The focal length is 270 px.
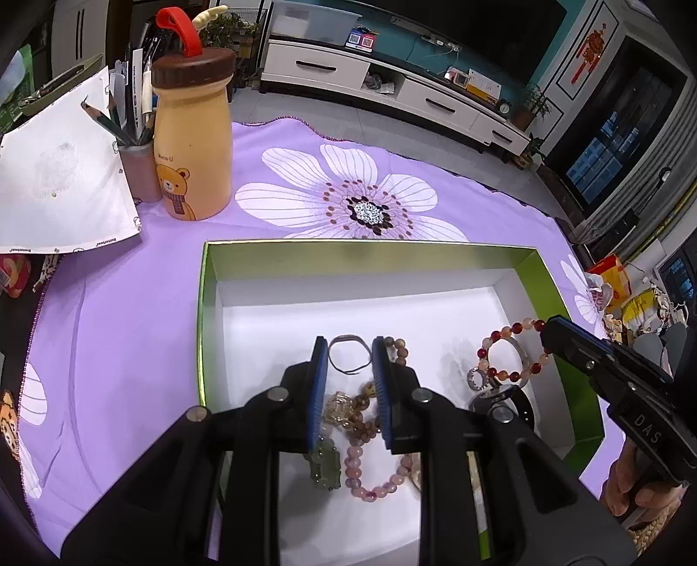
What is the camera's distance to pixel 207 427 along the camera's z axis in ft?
0.201

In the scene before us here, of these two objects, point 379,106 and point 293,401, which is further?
point 379,106

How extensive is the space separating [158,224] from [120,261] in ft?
0.157

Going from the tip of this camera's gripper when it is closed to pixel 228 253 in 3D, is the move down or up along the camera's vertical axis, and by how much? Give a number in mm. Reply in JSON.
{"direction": "up", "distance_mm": 46}

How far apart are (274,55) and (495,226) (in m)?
1.496

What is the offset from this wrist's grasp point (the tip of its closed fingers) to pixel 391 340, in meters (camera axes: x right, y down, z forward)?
(0.032, 0.012, 0.057)

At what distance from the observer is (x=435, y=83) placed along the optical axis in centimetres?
128.0

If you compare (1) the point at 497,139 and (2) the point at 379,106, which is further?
(1) the point at 497,139

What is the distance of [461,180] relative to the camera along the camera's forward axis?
1.277 feet

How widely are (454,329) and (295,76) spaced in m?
1.603

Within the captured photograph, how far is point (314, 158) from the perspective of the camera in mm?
296

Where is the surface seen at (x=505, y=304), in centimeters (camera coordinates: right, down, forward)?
(16.9, 3.0, 25.2)

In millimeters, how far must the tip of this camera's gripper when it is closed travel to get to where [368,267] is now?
57

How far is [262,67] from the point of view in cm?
116.5

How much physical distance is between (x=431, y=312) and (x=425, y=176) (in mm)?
226

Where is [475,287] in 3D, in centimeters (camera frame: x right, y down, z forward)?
(13.0, 1.2, 25.1)

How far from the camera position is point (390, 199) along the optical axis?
0.296 metres

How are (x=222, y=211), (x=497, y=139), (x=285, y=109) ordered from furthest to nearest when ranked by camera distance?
1. (x=497, y=139)
2. (x=285, y=109)
3. (x=222, y=211)

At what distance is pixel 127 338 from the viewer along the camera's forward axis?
13.5 centimetres

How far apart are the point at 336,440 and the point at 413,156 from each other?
1433 mm

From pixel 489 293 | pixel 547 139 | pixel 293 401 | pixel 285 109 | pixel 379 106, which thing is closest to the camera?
pixel 293 401

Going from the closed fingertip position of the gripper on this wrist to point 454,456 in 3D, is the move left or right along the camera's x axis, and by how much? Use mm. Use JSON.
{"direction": "right", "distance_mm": 27}

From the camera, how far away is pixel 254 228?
21.9 centimetres

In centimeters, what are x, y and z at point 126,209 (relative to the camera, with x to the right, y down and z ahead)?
(-17.2, -5.2, 15.0)

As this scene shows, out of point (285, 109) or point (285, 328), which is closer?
point (285, 328)

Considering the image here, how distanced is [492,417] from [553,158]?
10.236ft

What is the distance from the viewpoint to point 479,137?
1.627 metres
